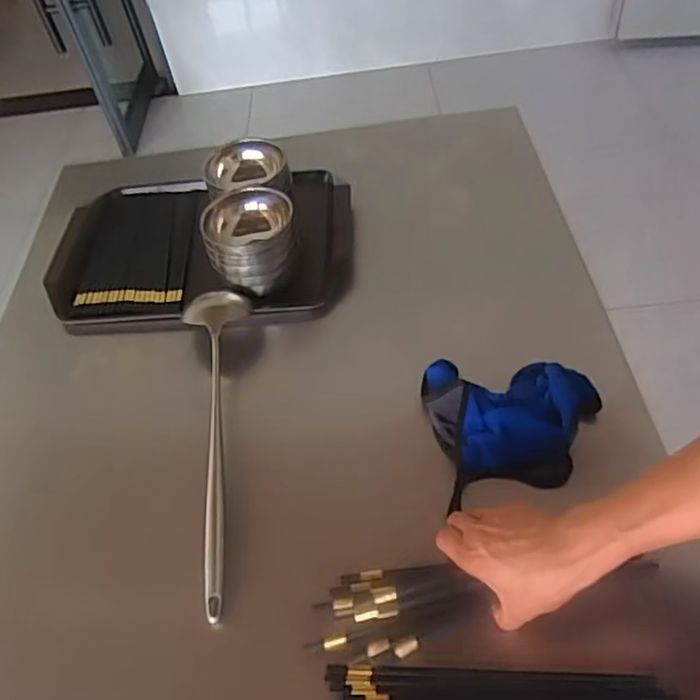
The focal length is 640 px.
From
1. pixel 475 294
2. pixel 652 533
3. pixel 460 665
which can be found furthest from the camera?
pixel 475 294

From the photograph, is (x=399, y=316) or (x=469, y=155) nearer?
(x=399, y=316)

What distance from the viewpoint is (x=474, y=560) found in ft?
1.734

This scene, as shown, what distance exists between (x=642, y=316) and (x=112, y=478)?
1.499 m

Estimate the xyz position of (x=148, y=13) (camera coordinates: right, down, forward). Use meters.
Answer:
(-0.798, -1.332, 2.525)

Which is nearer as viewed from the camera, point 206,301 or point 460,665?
point 460,665

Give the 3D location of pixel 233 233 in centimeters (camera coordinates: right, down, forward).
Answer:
(-14.7, -14.7, 80.8)

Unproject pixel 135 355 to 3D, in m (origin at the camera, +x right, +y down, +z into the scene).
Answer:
(-0.295, 0.007, 0.873)

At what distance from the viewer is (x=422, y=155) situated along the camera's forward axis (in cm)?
100.5

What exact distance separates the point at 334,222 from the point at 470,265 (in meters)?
0.205

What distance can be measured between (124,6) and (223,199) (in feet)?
6.935

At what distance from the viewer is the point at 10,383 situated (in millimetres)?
866

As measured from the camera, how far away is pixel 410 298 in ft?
2.846

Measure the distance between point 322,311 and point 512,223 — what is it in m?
0.305

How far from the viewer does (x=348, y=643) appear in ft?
1.813

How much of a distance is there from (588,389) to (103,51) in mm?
2229

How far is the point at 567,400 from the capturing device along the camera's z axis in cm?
65.3

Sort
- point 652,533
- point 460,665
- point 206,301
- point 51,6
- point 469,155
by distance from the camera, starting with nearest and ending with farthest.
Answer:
point 652,533, point 460,665, point 206,301, point 469,155, point 51,6

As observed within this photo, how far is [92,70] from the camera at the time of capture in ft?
7.772

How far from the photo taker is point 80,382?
2.925 feet

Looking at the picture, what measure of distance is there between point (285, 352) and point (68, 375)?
306 millimetres

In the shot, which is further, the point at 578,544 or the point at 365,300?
the point at 365,300

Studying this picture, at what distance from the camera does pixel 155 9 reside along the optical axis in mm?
2522
